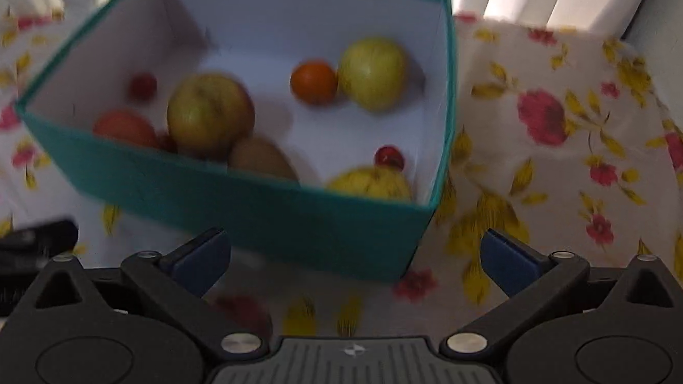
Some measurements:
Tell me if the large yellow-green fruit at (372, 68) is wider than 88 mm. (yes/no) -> no
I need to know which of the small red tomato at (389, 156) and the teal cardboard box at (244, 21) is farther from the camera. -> the teal cardboard box
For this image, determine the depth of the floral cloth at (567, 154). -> 328 mm
